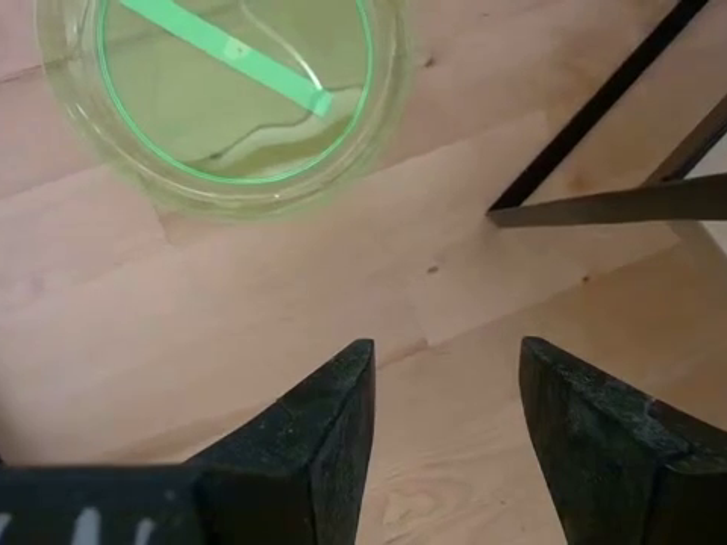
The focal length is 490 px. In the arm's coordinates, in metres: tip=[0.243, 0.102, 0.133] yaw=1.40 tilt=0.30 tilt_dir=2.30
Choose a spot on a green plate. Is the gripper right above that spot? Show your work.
Green plate: pixel (230, 91)
Spot straight below the gripper: (375, 283)
Error right in the picture ≈ -0.068 m
Error up in the picture ≈ 0.092 m
Picture right, in the arm's axes = (cos(yaw), sin(yaw)) = (cos(1.40), sin(1.40)) = (0.170, 0.985)
Picture up, in the arm's axes = (-sin(yaw), cos(yaw)) = (-0.985, 0.170)
Move = error right * picture right + error up * picture up = -0.068 * (0.170, 0.985) + 0.092 * (-0.985, 0.170) = (-0.102, -0.051) m
New position = tip + move = (0.243, 0.102) + (-0.102, -0.051) = (0.141, 0.051) m
Distance to move = sqrt((-0.102)^2 + (-0.051)^2) = 0.114 m
Lined up (within 0.02 m)? 0.114 >= 0.02, so no
